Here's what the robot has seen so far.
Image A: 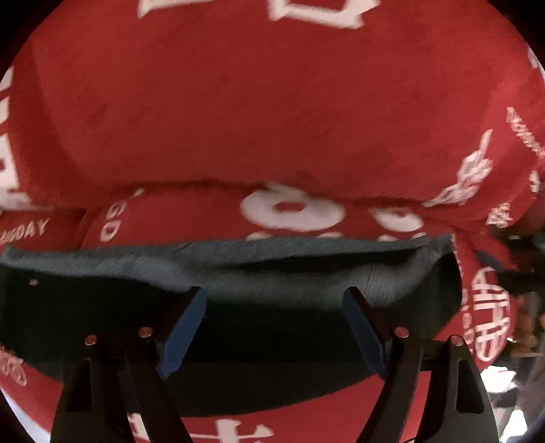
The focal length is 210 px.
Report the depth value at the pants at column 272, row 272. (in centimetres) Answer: 23.2 centimeters
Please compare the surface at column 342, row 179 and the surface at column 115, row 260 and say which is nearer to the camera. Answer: the surface at column 115, row 260
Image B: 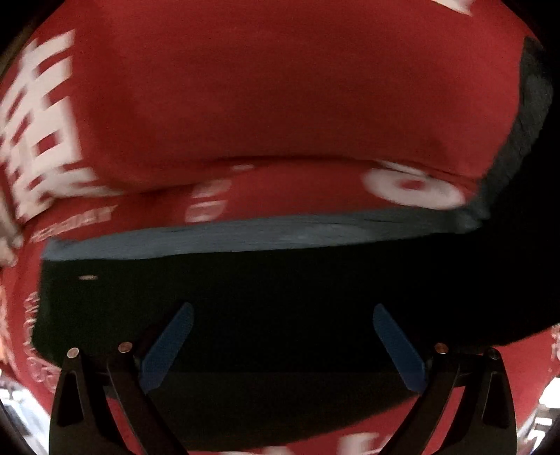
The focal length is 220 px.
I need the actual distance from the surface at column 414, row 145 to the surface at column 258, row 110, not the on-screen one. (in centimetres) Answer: 16.2 centimeters
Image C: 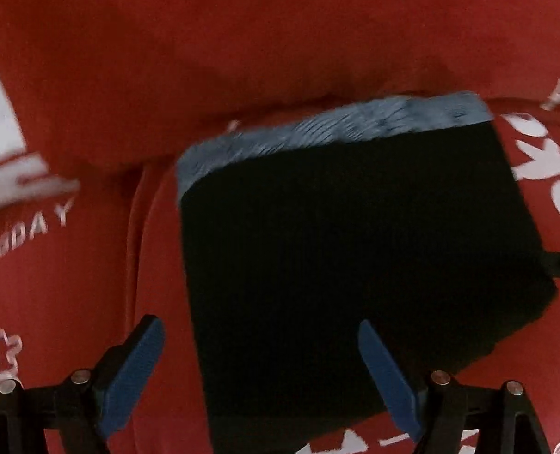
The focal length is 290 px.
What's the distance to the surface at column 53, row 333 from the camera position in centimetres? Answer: 21.2 centimeters
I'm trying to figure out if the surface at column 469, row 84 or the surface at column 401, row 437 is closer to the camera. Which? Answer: the surface at column 401, row 437
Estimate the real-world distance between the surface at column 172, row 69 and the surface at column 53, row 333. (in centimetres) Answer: 28.3 centimeters
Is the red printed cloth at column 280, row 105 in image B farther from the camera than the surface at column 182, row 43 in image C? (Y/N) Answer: N
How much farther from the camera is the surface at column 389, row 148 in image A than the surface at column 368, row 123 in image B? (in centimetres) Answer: 2.6 centimeters
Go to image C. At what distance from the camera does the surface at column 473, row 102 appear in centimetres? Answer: 18.8 centimeters
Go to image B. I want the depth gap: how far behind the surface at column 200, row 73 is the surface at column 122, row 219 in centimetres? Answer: 11.7 centimeters
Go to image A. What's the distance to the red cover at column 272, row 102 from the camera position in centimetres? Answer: 15.0 centimeters
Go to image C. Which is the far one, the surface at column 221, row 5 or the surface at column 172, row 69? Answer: the surface at column 172, row 69
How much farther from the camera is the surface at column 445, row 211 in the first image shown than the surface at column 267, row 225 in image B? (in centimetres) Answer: 14.8 centimeters
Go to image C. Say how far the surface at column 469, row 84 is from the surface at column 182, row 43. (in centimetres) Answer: 31.2 centimeters
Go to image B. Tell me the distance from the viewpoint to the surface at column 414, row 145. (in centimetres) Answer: 18.3 centimeters
